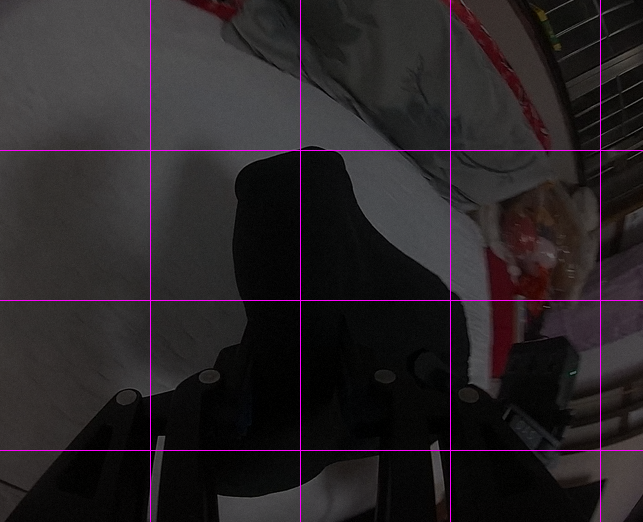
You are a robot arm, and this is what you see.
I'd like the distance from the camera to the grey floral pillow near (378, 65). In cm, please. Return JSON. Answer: {"estimate_cm": 31.1}
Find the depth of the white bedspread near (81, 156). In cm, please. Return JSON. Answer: {"estimate_cm": 12.9}
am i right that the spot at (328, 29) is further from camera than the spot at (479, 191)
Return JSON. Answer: {"estimate": false}
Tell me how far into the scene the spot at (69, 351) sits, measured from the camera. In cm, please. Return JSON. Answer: {"estimate_cm": 10.3}
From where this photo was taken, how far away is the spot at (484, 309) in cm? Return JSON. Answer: {"estimate_cm": 54.8}
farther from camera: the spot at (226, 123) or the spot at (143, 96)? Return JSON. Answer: {"estimate": "spot at (226, 123)"}
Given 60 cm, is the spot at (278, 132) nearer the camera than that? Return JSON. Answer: {"estimate": true}
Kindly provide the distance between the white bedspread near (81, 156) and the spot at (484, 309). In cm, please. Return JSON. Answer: {"estimate_cm": 69.8}
